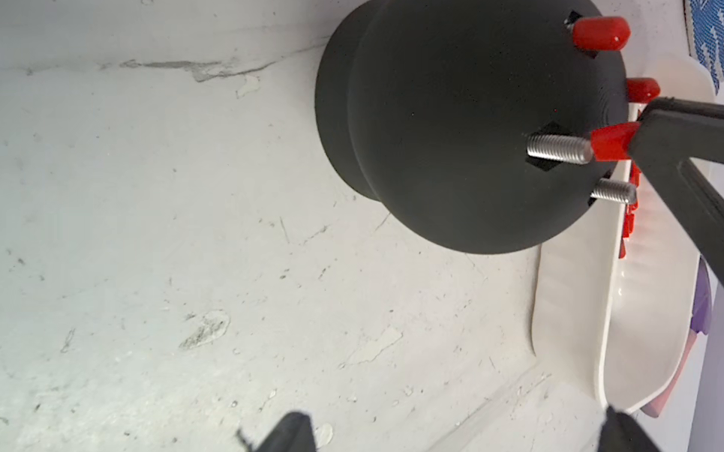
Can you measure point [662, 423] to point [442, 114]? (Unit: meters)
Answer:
roughly 0.595 m
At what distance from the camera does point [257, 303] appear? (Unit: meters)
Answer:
roughly 0.240 m
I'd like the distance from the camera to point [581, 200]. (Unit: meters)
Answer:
roughly 0.178 m
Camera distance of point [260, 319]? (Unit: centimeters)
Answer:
roughly 24.3 cm
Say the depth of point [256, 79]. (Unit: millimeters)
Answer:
roughly 217 mm
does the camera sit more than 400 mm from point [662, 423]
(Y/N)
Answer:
Y
